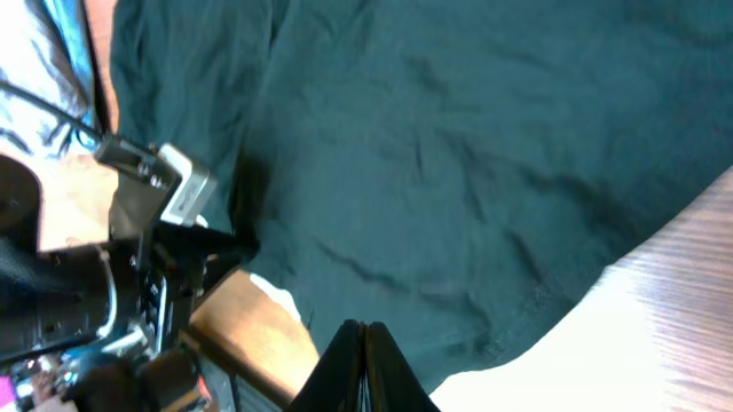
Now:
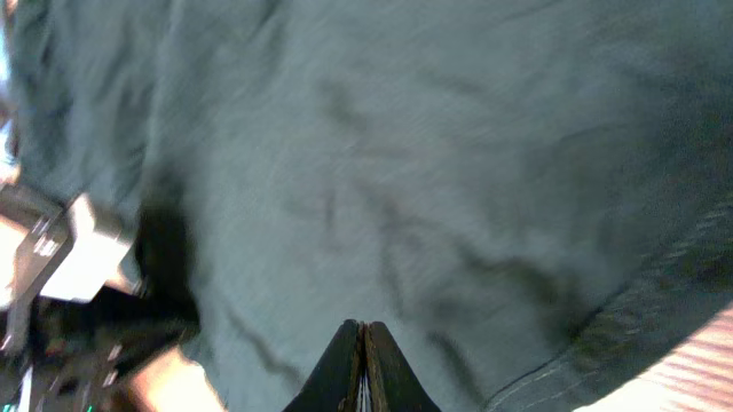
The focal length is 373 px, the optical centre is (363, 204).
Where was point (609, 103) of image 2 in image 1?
[630, 64]
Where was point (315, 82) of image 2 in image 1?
[404, 59]
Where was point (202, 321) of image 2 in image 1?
[299, 256]
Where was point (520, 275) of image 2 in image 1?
[568, 185]
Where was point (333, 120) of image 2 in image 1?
[420, 87]
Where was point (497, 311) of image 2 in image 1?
[552, 213]
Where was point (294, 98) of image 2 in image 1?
[385, 72]
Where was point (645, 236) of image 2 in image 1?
[653, 149]
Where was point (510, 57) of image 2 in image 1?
[560, 36]
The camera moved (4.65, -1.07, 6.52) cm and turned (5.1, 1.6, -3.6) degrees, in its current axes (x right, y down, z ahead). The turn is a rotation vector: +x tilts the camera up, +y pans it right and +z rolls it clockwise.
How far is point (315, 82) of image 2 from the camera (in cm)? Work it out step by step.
Match in image 1: (404, 59)
Lens distortion: small
Corrected for the turn = (404, 59) rotated by (-5.1, -1.6, 3.6) degrees = (400, 99)
Disparity in x = 400 - 315 = 85 px
Pixels from centre = 400 - 363 = 37 px
Depth = (focal length * move right - pixels from centre * move ahead) / disparity = (373 * 4.65 - 37 * 6.52) / 85 = (1734.45 - 241.24) / 85 = 1493.21 / 85 = 17.6 cm
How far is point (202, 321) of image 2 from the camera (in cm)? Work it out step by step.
Match in image 1: (299, 256)
Lens distortion: small
Corrected for the turn = (299, 256) rotated by (-5.1, -1.6, 3.6) degrees = (283, 286)
Disparity in x = 283 - 202 = 81 px
Pixels from centre = 283 - 363 = -80 px
Depth = (focal length * move right - pixels from centre * move ahead) / disparity = (373 * 4.65 - (-80) * 6.52) / 81 = (1734.45 - (-521.6)) / 81 = 2256.05 / 81 = 27.9 cm
